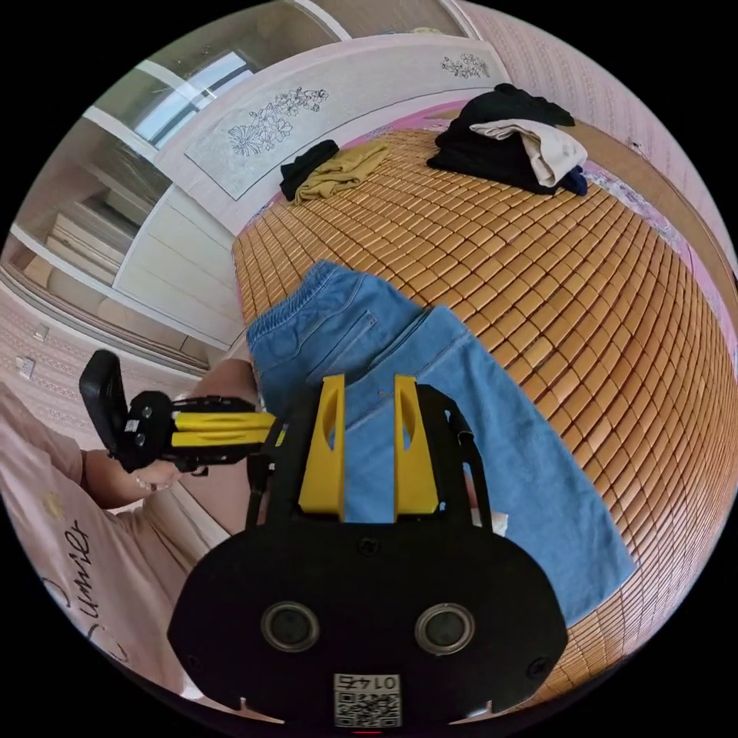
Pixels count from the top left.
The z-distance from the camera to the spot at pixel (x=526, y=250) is 8.2 in.
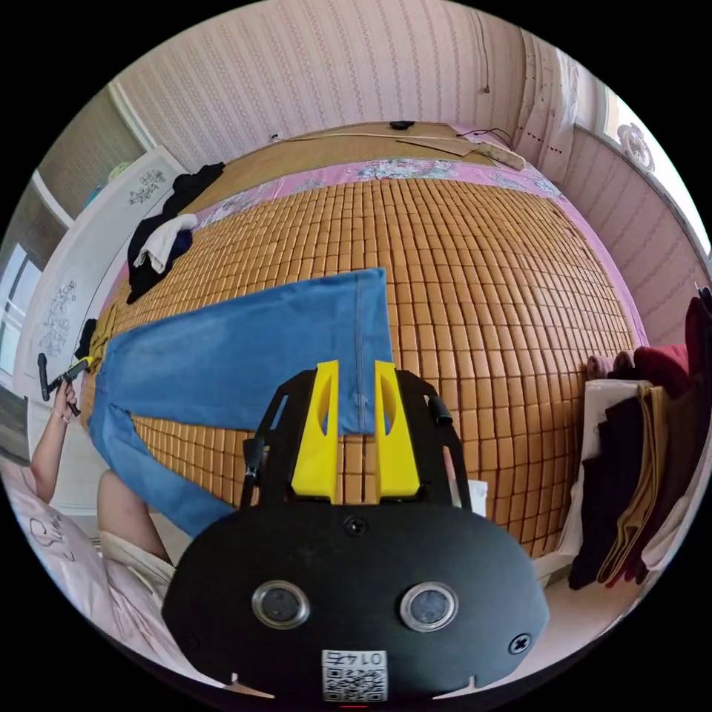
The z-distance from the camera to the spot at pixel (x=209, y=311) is 13.3 in.
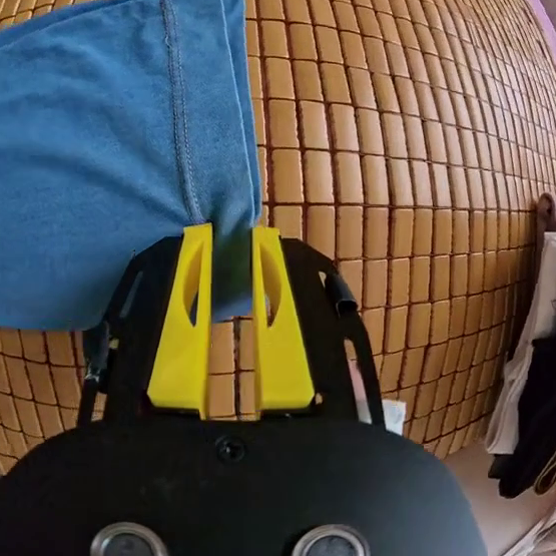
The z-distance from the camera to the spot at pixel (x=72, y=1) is 4.4 in.
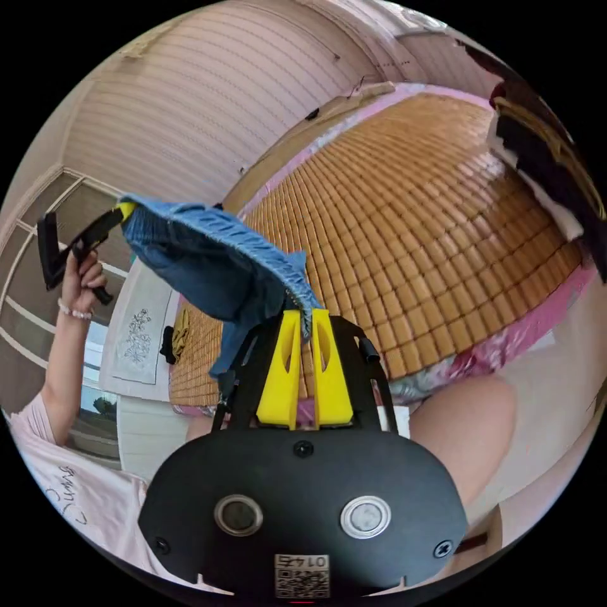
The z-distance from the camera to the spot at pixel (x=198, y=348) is 21.2 in.
